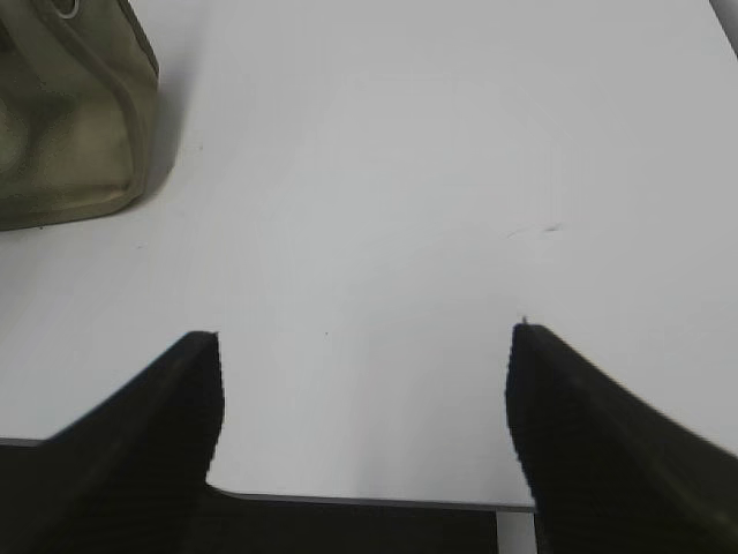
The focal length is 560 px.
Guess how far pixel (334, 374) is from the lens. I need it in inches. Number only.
13.4
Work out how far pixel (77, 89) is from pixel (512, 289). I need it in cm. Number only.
30.4
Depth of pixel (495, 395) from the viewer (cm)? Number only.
32.4
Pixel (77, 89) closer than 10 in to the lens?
No.
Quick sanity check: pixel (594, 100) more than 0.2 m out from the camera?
Yes.
